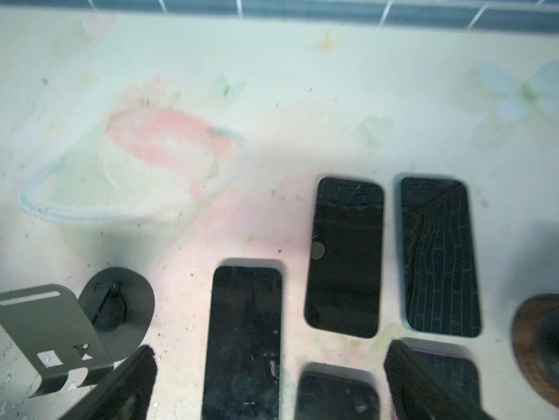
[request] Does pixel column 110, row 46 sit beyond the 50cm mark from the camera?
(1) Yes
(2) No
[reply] 2
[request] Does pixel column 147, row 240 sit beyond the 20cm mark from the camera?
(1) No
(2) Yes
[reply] 2
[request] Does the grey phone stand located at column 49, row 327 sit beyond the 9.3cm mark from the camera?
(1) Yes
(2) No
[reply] 1
